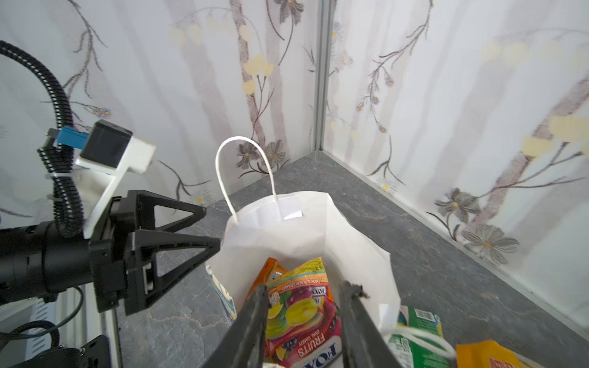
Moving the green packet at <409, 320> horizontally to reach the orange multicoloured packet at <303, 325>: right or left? left
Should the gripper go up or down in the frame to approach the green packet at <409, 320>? down
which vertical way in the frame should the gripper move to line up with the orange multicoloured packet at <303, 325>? down
